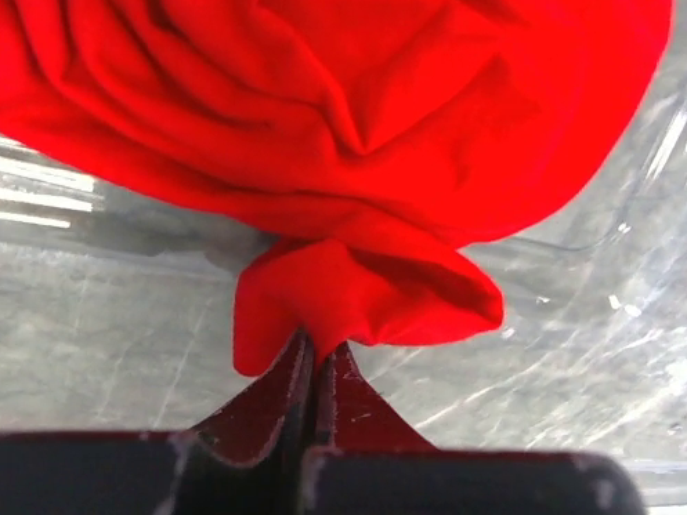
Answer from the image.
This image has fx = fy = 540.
What's the camera's distance to the spot at pixel column 284, row 232? (in cm) Answer in JSON.
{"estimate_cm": 16.9}
how far the spot at pixel column 78, row 311 from the spot at pixel column 337, row 279
(in cm) Answer in JSON.
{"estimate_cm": 10.1}
The spot at pixel column 58, row 340 is how far from the camera? (in cm) Answer in JSON.
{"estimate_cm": 19.4}
For the spot at pixel column 29, row 332 and the spot at pixel column 337, row 279, whose distance to the camera is larger? Answer in JSON.
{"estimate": "spot at pixel column 29, row 332"}
If you measured straight from the spot at pixel column 36, row 300 to the spot at pixel column 445, row 111 with a ruler, what would you get? (in cm) Answer in JSON.
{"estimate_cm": 15.0}
distance the spot at pixel column 284, row 232 and the spot at pixel column 29, row 332
(in cm) Answer in JSON.
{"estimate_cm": 10.1}
Give the range difference of the spot at pixel column 36, row 300 relative to the spot at pixel column 445, row 111. (in cm) Answer in JSON.
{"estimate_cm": 2.5}
